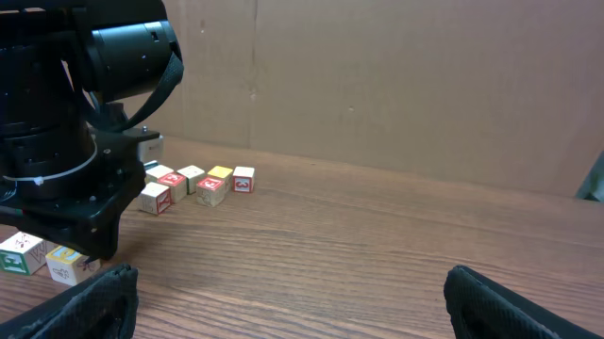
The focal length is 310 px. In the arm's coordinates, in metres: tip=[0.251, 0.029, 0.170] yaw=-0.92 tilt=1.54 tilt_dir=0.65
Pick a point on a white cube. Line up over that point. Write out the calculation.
White cube: at (24, 249)
Where the gripper would land: below the image
Gap right in the image ≈ -0.248 m
Gap up in the image ≈ 0.155 m
Image right, in the arm's axes = (cos(yaw), sin(yaw)) = (cos(-0.92), sin(-0.92)) = (0.606, -0.796)
Image up, in the arm's axes = (-sin(yaw), cos(yaw)) = (0.796, 0.606)
Move = gap right · image right + gap up · image up = -0.248 · (0.606, -0.796) + 0.155 · (0.796, 0.606) = (-0.027, 0.291) m
Goal = tip + move = (0.251, 0.029) + (-0.027, 0.291) = (0.224, 0.320) m
Distance to move = √((-0.027)² + 0.291²) = 0.292 m
Lined up already (within 0.02 m)? 0.292 ≥ 0.02, so no
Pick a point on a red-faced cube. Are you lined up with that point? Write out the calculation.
Red-faced cube: at (243, 172)
Where the gripper would land: below the image
Gap right in the image ≈ -0.071 m
Gap up in the image ≈ 0.353 m
Image right, in the arm's axes = (cos(yaw), sin(yaw)) = (cos(-0.92), sin(-0.92)) = (0.606, -0.796)
Image up, in the arm's axes = (-sin(yaw), cos(yaw)) = (0.796, 0.606)
Move = gap right · image right + gap up · image up = -0.071 · (0.606, -0.796) + 0.353 · (0.796, 0.606) = (0.238, 0.270) m
Goal = tip + move = (0.251, 0.029) + (0.238, 0.270) = (0.489, 0.299) m
Distance to move = √(0.238² + 0.270²) = 0.360 m
Lined up (within 0.02 m)? 0.360 ≥ 0.02, so no
